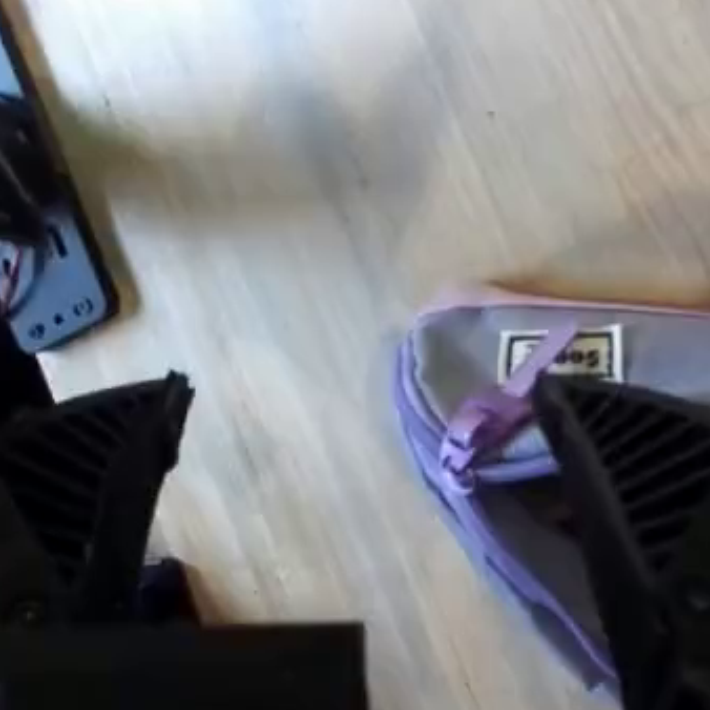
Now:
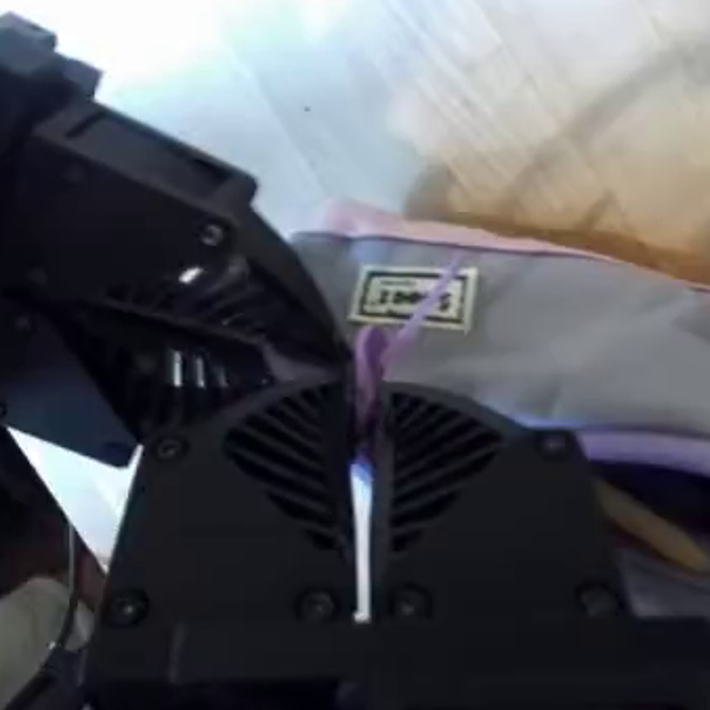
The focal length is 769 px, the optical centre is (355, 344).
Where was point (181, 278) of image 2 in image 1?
moved
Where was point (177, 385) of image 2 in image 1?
moved
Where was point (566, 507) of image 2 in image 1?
on the gripper
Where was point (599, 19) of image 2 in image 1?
out of view
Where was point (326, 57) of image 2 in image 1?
[526, 65]
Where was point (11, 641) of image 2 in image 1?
out of view
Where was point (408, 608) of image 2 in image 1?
on the gripper
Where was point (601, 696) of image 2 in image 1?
on the gripper
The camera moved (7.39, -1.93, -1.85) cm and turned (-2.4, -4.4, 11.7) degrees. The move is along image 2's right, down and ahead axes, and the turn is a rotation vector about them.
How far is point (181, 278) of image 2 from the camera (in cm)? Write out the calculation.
In image 1: it moved, so can't triangulate
Estimated depth ≈ 18.4 cm
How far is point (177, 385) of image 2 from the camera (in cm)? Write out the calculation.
In image 1: it moved, so can't triangulate
Estimated depth ≈ 20.7 cm
